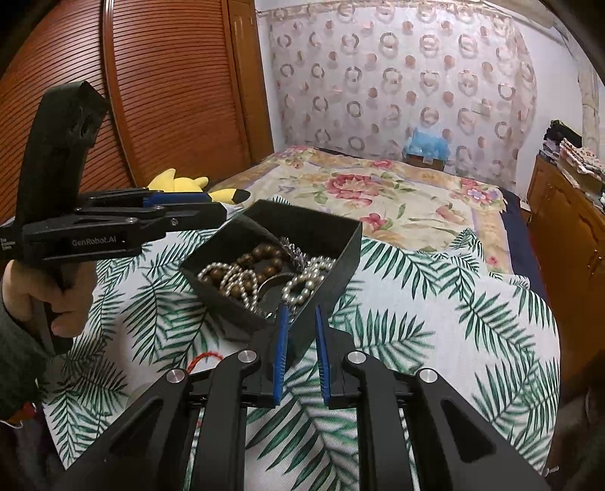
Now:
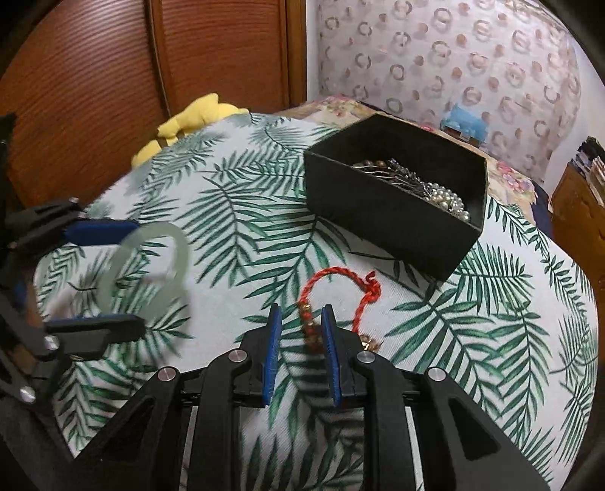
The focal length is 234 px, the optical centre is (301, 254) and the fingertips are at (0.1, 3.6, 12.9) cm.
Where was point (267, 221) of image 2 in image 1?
[175, 314]
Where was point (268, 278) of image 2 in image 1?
[170, 359]
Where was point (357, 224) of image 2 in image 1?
[231, 316]
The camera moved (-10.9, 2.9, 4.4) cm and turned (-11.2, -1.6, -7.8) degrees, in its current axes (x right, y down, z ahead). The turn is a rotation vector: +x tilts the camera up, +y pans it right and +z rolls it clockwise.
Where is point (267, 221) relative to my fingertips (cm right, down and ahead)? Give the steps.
Same point in image 1: (175, 314)
Lens distortion: too large to triangulate
Estimated depth ≈ 19.0 cm
Right of the camera = (x − centre x) × depth / focal length = (267 − 301) × 19.0 / 234 = -2.8 cm
Down from the camera = (y − centre y) × depth / focal length = (221 − 254) × 19.0 / 234 = -2.7 cm
From the fingertips = (right, down, depth) − fingertips = (-2.8, -2.7, 19.0) − (0.1, 3.6, 12.9) = (-2.9, -6.3, 6.1) cm
Between the fingers? no
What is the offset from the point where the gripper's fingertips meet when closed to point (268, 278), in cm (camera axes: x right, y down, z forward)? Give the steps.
Same point in image 1: (170, 359)
Lens distortion: too large to triangulate
Estimated depth ≈ 15.6 cm
Right of the camera = (x − centre x) × depth / focal length = (268 − 301) × 15.6 / 234 = -2.2 cm
Down from the camera = (y − centre y) × depth / focal length = (278 − 254) × 15.6 / 234 = 1.6 cm
From the fingertips = (right, down, depth) − fingertips = (-2.2, 1.6, 15.6) − (0.1, 3.6, 12.9) = (-2.3, -2.0, 2.7) cm
Between the fingers? no
